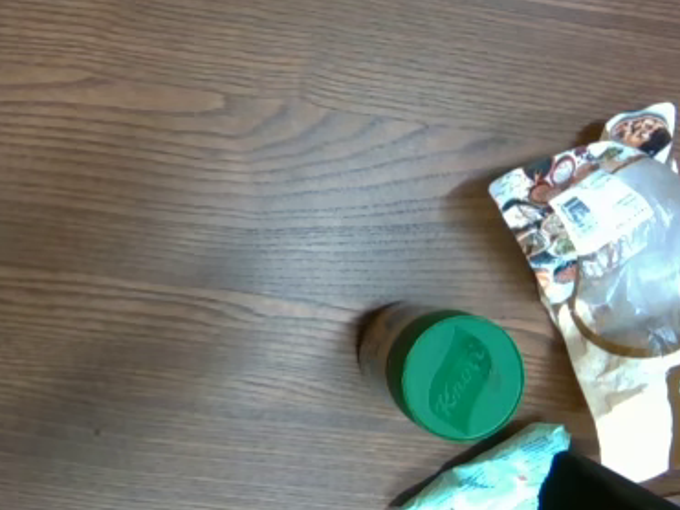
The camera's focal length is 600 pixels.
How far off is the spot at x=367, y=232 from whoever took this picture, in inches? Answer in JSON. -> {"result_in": 15.3}
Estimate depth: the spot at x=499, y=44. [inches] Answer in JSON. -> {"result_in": 16.1}
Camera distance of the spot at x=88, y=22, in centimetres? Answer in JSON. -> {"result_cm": 34.8}
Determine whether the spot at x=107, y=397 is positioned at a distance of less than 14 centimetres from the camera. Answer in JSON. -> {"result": false}
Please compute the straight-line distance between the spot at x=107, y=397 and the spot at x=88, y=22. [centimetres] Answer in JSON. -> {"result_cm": 23.1}
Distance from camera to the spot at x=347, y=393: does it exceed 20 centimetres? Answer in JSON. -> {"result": true}
